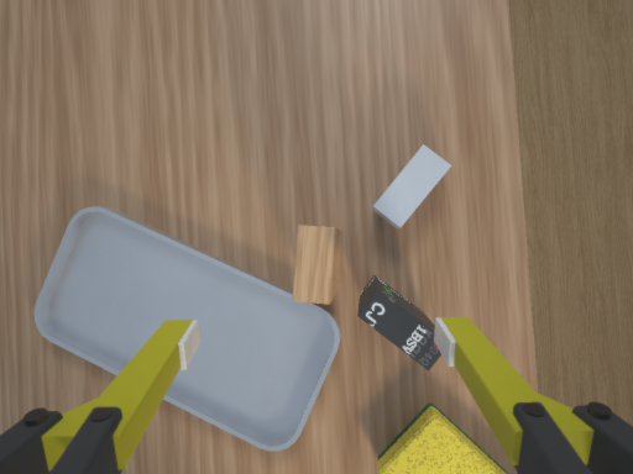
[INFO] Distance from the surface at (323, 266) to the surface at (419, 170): 101 millimetres
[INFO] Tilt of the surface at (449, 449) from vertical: 90°
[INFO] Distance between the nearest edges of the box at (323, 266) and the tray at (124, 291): 7 millimetres
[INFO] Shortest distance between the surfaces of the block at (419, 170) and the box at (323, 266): 29 millimetres
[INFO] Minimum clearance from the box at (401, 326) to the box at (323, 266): 17 millimetres
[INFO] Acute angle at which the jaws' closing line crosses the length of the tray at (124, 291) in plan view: 24°
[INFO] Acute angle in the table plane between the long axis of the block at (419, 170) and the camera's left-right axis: 51°
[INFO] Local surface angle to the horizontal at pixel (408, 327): 0°
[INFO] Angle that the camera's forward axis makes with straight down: 7°
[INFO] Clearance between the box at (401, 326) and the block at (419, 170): 40 millimetres
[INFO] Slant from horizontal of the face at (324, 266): 1°
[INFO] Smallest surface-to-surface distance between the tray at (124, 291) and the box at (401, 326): 27 millimetres
